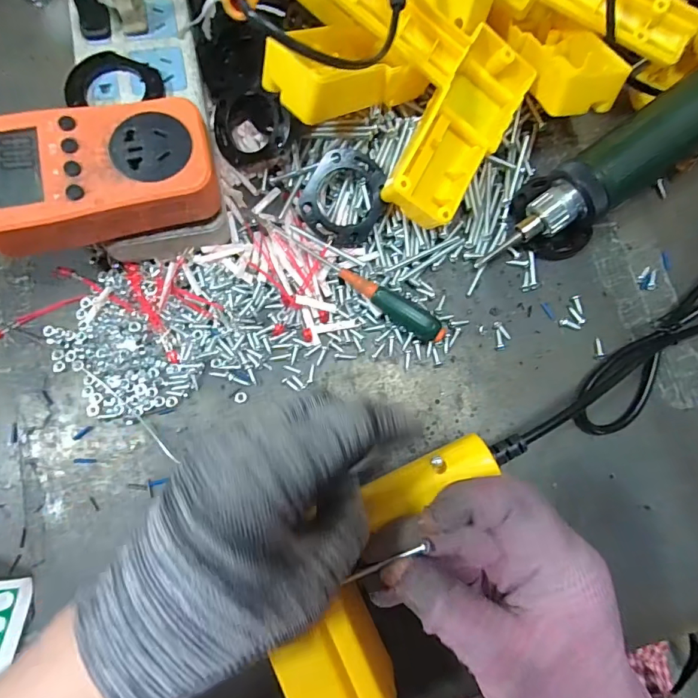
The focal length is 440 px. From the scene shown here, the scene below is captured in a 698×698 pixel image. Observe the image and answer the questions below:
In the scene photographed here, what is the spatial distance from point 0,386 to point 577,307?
37.8 centimetres

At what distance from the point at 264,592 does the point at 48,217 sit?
209 millimetres

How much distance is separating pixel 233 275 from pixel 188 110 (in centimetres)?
9.4

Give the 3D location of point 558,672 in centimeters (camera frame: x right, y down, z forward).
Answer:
(8.2, 12.6, 17.3)

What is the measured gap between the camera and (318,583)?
0.526 feet

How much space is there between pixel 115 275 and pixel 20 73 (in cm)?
19.9

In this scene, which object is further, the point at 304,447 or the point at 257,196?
the point at 257,196

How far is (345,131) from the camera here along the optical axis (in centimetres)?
29.4

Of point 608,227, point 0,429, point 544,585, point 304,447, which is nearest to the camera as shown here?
point 304,447

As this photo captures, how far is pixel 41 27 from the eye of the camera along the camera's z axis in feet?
1.122

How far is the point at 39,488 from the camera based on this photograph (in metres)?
0.269

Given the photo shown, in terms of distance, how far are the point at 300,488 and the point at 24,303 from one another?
0.833ft

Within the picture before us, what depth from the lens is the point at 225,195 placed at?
30.3 centimetres

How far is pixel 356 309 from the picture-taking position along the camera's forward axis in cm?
29.0

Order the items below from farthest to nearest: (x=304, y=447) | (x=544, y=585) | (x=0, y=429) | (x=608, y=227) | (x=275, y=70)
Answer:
(x=608, y=227) → (x=0, y=429) → (x=275, y=70) → (x=544, y=585) → (x=304, y=447)

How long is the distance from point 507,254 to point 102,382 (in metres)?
0.278

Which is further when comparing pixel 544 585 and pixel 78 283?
pixel 78 283

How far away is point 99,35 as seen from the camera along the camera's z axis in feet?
0.946

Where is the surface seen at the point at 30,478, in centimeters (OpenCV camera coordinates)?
(-19.5, 7.9, 27.1)

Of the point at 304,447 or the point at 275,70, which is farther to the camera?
the point at 275,70

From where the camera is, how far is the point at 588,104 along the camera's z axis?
0.276 m

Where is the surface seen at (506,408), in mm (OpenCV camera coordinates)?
(102, 38, 285)

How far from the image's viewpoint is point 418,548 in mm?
200
